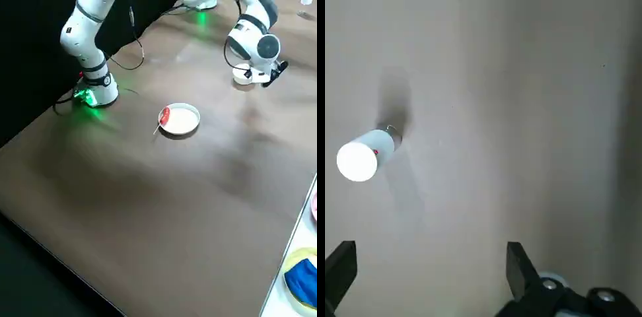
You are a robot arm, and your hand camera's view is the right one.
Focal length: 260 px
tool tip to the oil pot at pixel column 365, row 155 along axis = 21.0 centimeters
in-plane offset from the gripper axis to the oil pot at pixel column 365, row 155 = Left: 11.0 centimeters; up: 3.4 centimeters
